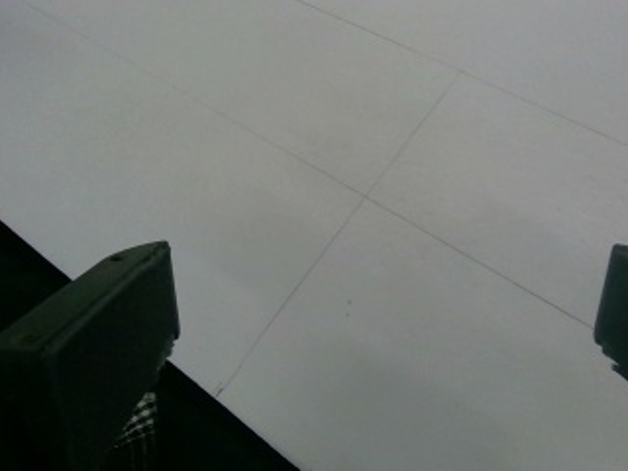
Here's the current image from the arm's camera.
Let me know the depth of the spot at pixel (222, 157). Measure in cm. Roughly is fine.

22

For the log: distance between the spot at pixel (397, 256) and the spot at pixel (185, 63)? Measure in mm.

169

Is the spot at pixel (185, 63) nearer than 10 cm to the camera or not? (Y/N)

N.

